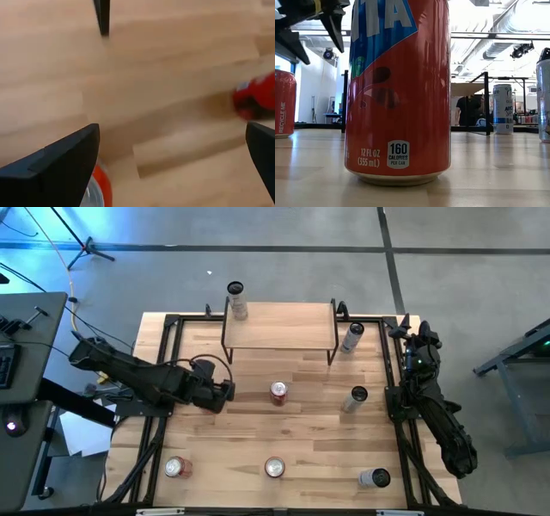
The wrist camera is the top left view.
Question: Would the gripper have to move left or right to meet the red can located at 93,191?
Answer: left

